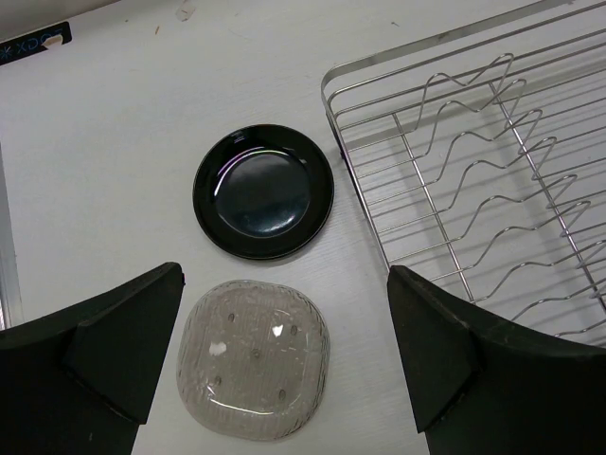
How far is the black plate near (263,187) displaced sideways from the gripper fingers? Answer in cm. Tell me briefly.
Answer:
Just about 3.1 centimeters to the left.
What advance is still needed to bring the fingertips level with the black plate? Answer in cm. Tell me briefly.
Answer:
21.1 centimeters.
